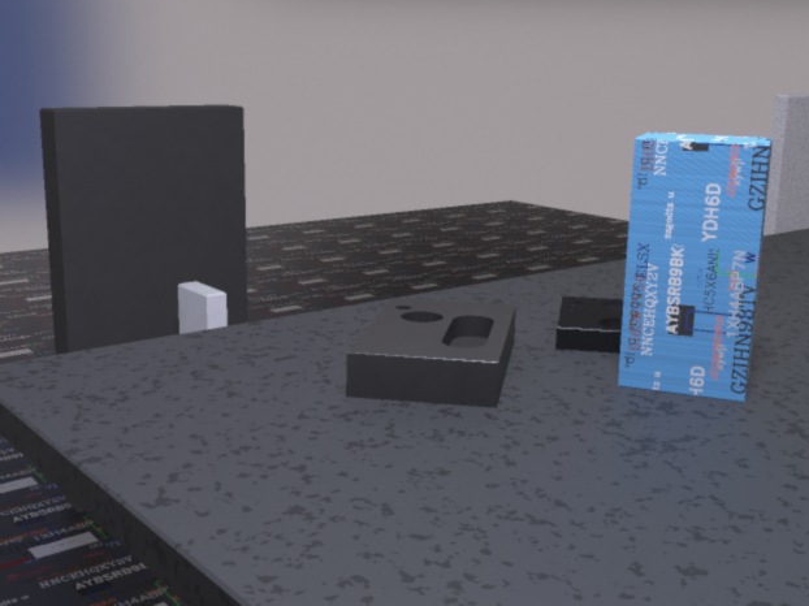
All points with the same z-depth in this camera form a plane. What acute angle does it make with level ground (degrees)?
76°
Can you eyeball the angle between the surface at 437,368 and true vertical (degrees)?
0°
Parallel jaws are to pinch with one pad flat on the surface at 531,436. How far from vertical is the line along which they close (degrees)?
0°
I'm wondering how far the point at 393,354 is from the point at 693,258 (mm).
232 millimeters
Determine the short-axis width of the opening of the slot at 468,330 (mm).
35 millimeters
